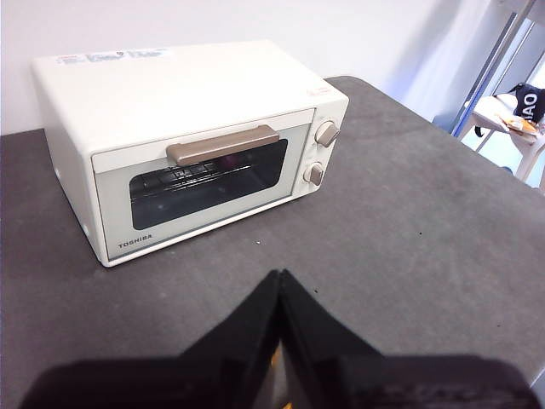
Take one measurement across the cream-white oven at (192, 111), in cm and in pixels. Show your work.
Real size ≈ 26.3 cm
Opposite edges: (169, 47), (232, 220)
Size in pixels = √((232 - 169)² + (220 - 47)²) = 184 px
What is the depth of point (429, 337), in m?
0.52
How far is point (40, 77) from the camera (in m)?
0.45
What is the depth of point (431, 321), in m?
0.54
